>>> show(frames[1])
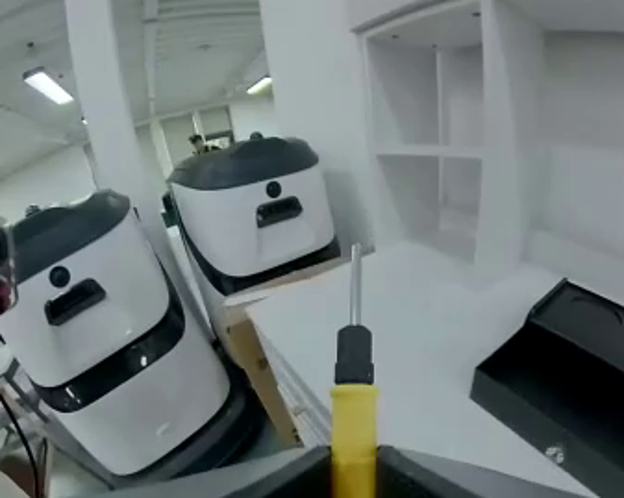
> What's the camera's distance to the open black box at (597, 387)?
19.8 centimetres
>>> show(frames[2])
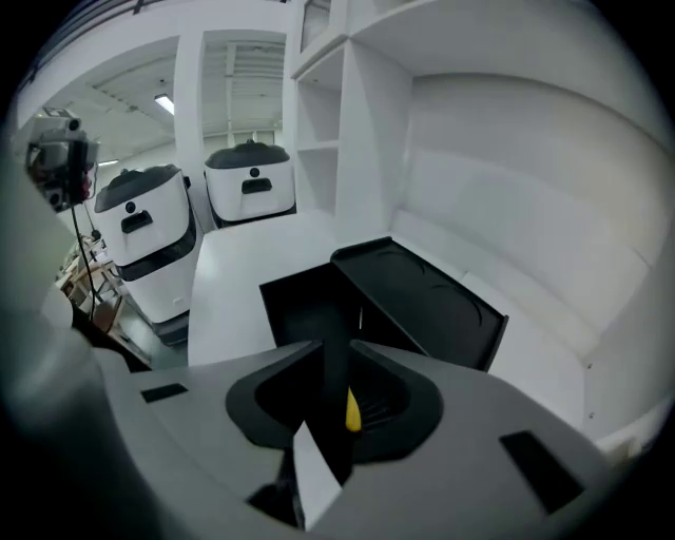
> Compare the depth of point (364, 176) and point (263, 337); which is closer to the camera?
Point (263, 337)
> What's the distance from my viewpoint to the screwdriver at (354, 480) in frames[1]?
8.5 centimetres
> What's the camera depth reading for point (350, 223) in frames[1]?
125.4 centimetres
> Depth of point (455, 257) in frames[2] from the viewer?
38.3 centimetres
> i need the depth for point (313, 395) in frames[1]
33.5 centimetres
